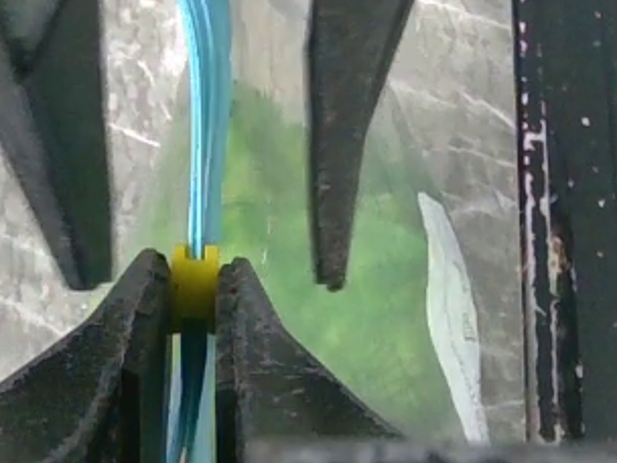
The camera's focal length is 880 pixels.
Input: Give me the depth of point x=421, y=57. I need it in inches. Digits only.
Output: 17.5
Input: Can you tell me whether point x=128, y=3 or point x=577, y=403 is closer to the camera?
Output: point x=577, y=403
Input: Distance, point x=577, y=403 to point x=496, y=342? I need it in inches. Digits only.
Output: 1.6
